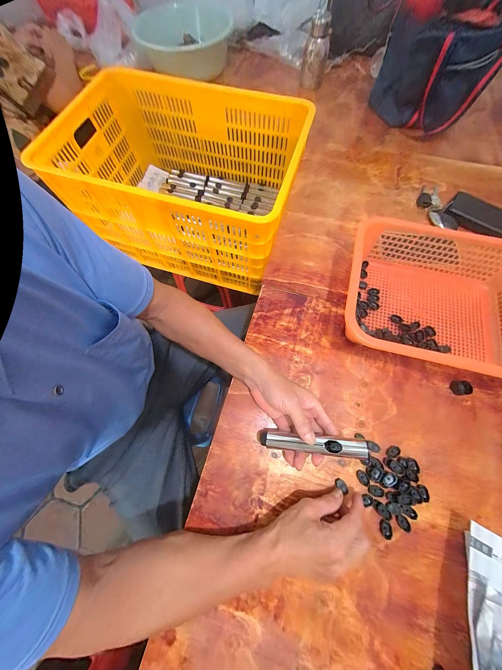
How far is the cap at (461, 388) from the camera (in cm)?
37.7
